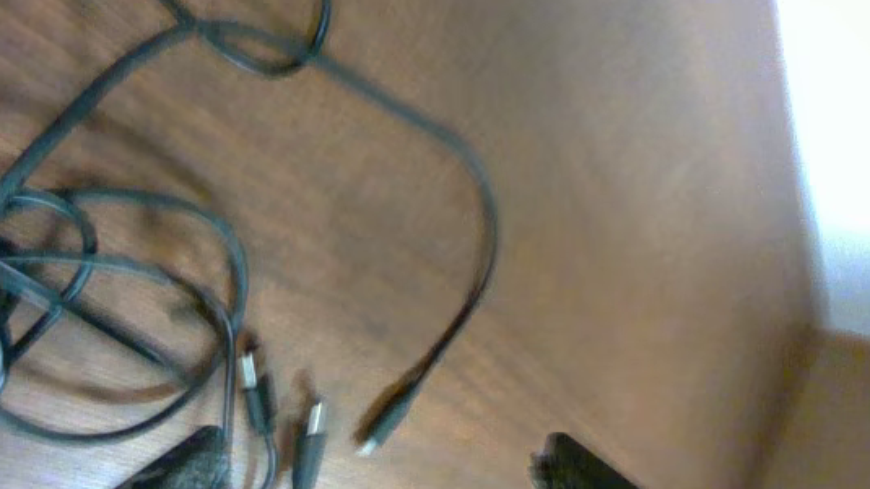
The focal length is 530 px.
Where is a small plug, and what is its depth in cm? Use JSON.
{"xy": [391, 415], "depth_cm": 25.5}
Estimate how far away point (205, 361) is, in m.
0.189
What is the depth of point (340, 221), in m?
0.211
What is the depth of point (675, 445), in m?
0.528
